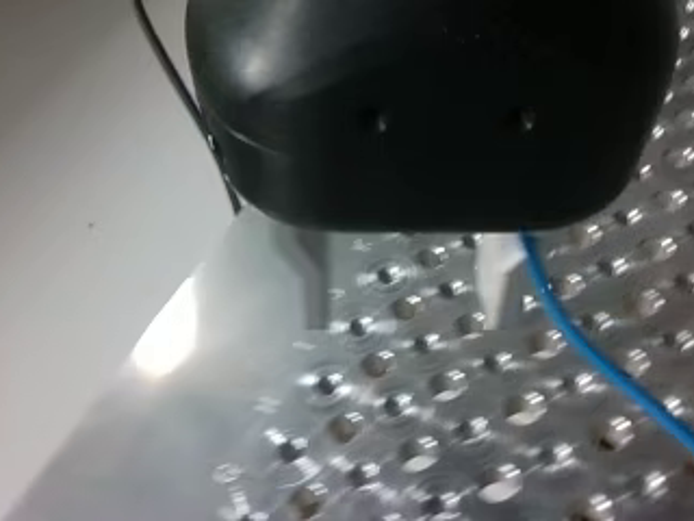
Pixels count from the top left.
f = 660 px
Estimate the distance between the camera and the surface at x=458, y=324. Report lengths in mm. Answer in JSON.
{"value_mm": 182}
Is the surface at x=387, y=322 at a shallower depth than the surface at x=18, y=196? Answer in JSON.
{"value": true}
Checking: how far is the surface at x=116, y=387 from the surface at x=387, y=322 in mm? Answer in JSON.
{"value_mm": 79}
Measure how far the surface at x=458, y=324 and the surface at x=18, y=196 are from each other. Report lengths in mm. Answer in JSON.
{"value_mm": 1440}
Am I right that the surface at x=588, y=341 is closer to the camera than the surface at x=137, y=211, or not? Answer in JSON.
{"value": true}
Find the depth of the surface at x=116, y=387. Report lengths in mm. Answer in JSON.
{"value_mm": 188}
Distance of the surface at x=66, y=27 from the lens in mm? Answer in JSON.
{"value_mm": 1920}
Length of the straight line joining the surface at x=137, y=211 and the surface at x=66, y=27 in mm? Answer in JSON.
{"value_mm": 921}
